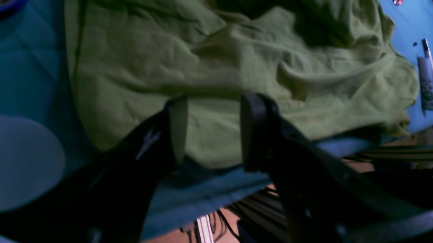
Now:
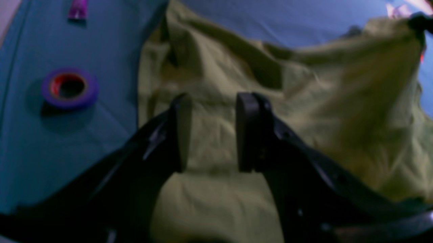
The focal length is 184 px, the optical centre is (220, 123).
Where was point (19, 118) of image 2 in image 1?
out of view
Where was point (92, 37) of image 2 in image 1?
out of view
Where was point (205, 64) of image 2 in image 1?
out of view
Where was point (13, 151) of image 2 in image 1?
out of view
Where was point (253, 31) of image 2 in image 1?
out of view
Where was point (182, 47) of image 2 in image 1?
out of view
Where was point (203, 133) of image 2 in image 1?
[152, 48]
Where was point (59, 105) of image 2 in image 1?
out of view
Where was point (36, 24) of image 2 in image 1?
out of view
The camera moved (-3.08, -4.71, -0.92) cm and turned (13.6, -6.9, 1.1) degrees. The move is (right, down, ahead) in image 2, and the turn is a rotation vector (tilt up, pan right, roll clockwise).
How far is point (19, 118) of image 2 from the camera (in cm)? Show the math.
Same point in image 1: out of view, so can't triangulate
Estimated depth ~ 20.1 cm
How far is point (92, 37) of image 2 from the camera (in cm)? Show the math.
Same point in image 1: out of view, so can't triangulate
Estimated depth ~ 25.6 cm
